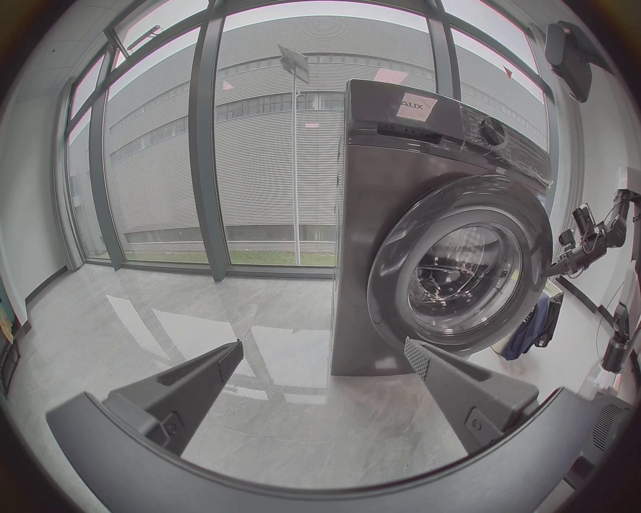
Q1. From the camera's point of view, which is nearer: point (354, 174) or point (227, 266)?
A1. point (354, 174)

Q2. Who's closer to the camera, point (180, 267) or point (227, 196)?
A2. point (227, 196)

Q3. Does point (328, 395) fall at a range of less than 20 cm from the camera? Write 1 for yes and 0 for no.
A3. 0

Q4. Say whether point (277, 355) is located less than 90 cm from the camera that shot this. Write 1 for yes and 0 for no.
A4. 1

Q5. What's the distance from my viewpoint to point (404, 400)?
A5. roughly 46.6 cm

